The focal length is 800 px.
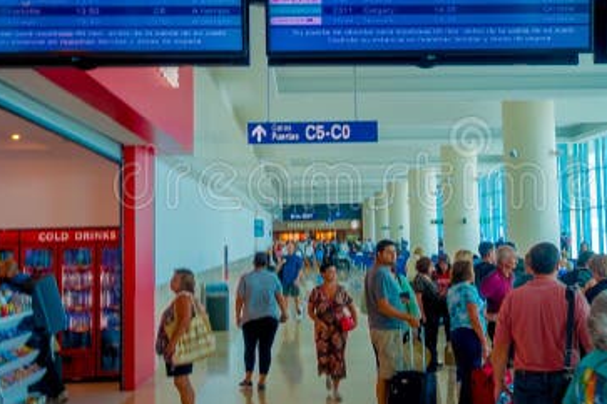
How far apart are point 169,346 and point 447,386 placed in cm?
395

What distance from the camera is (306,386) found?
34.4ft

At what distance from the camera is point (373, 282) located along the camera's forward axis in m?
7.87

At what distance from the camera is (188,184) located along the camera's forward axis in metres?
15.5

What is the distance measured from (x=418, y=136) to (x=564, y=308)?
21.2m

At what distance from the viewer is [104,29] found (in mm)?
2964

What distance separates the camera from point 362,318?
64.3 ft

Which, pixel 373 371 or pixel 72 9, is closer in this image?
pixel 72 9

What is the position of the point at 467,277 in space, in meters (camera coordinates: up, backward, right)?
(-0.75, -7.85, 1.62)

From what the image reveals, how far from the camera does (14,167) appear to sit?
1218 cm

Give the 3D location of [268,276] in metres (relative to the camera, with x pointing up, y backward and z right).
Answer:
(-0.88, -9.77, -0.41)

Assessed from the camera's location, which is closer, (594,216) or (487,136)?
(487,136)

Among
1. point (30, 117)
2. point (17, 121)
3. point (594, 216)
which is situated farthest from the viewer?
point (594, 216)

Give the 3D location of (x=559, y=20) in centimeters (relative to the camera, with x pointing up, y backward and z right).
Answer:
(70, -301, 99)

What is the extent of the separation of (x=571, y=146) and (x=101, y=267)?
1062 inches

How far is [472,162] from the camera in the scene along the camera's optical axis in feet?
87.5

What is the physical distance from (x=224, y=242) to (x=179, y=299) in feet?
49.4

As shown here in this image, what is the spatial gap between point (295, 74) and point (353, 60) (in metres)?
14.5

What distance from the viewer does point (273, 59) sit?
119 inches

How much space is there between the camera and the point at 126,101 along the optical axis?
295 inches

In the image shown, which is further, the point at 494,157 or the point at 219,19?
the point at 494,157

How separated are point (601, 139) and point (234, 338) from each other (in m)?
20.1

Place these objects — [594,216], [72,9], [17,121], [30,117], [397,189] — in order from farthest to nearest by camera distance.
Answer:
[397,189] → [594,216] → [17,121] → [30,117] → [72,9]
